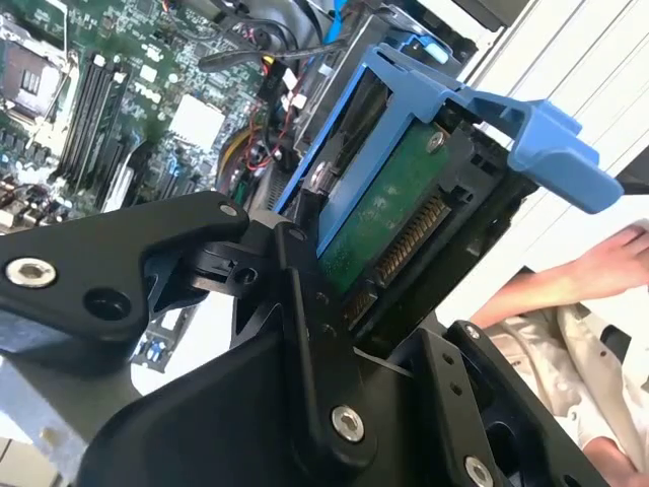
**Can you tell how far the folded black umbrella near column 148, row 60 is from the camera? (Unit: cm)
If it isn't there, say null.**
null

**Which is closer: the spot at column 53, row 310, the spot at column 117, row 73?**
The spot at column 53, row 310

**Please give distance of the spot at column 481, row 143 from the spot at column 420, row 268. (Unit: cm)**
About 3.2 centimetres

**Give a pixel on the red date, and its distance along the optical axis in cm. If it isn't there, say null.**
null

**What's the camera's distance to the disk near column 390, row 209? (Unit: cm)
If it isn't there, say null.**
About 10.7 centimetres

